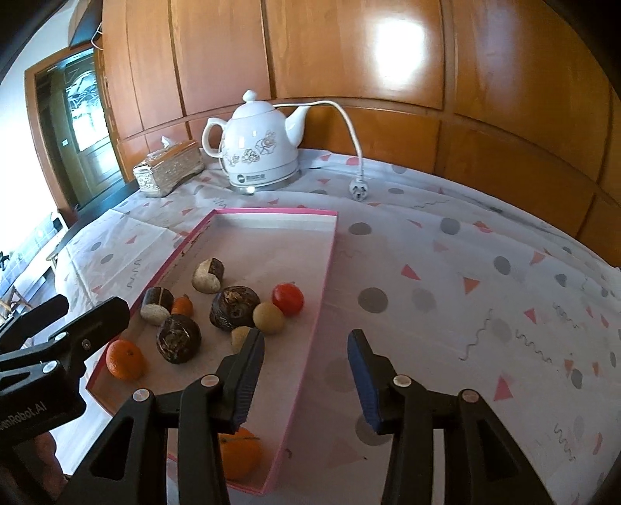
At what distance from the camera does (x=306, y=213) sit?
0.998 ft

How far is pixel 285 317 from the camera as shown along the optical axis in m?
0.217

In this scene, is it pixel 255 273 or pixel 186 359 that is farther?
pixel 255 273

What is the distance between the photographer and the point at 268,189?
1.411 ft

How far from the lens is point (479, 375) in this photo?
0.158 m

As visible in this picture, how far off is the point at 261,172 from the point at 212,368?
0.343 metres

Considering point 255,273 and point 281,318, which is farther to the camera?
point 255,273

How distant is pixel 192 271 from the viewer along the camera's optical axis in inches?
10.79

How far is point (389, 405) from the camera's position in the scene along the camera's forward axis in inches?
2.59

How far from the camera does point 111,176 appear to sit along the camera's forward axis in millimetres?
2618

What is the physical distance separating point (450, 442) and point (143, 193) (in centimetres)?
77.2

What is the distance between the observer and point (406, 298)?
0.227 m

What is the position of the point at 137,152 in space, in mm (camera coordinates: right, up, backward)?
(-856, 605, -885)

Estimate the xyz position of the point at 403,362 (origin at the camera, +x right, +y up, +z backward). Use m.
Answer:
(0.082, -0.077, -0.178)

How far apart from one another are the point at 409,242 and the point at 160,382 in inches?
12.63

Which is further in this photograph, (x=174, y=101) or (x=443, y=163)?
(x=174, y=101)

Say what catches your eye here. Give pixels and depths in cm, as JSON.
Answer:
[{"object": "red tomato", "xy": [287, 298], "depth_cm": 20.6}]

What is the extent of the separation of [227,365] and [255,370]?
0.014m
